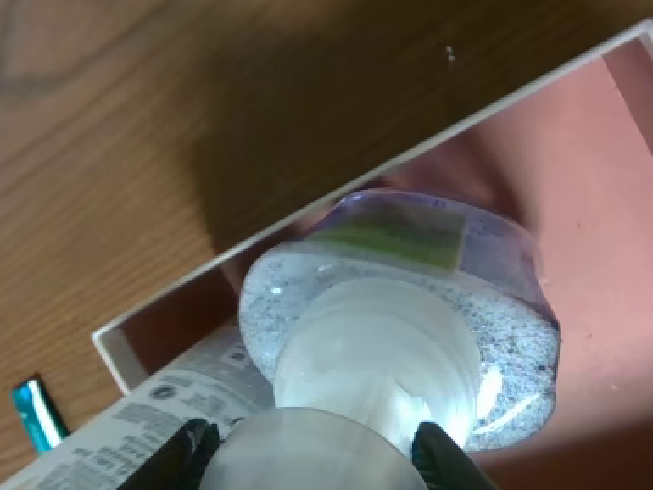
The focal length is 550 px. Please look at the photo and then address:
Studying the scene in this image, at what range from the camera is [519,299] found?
0.435 ft

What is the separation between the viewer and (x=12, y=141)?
30.1 cm

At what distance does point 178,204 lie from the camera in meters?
0.28

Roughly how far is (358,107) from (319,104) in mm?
18

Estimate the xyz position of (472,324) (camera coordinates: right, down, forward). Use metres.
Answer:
(0.034, 0.019, 0.130)

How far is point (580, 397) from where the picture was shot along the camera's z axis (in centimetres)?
23.5

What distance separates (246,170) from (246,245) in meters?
0.04

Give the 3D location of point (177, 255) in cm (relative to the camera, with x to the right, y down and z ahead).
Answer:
(-7.8, 0.5, 28.4)

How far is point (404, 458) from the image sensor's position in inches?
3.29

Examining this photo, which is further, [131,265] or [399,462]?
[131,265]

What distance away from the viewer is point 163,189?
0.28 m

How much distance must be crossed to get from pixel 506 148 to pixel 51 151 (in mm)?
232

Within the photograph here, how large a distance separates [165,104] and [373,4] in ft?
0.35

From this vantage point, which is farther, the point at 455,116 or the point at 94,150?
the point at 94,150

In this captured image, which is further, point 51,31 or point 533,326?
point 51,31

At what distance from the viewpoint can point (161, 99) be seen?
263mm

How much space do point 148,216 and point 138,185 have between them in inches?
0.64

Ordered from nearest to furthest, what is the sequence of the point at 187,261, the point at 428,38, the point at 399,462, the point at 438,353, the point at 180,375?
1. the point at 399,462
2. the point at 438,353
3. the point at 180,375
4. the point at 428,38
5. the point at 187,261

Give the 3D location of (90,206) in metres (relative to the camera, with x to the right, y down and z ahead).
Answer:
(-0.128, -0.021, 0.294)

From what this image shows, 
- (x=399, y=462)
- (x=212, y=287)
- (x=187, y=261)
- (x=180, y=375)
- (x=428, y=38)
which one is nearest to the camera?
(x=399, y=462)

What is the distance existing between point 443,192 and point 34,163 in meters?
0.22

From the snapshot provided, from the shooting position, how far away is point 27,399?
1.136 ft

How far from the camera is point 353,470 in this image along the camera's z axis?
0.255 feet
